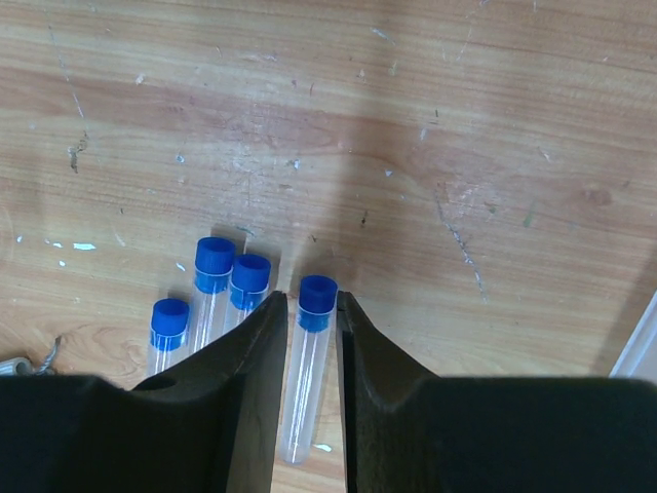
From point (156, 324) to the table seen at (514, 154) it is 5.3 inches.
Of point (156, 324) and the table seen at (514, 154), the camera is farther from point (156, 324).
The front-to-back separation from point (396, 144) back to point (299, 462) is 2.2 inches.
Point (535, 92) is at a depth of 4.9 inches.
The distance between the camera and point (252, 211) comes out to 5.9 inches.
The camera sees point (31, 98) at a depth of 5.7 inches.
Point (396, 144) lies at a distance from point (292, 93) of about 1.4 inches.
A string stretched from point (535, 92) to point (31, 98) would measure 6.3 inches.
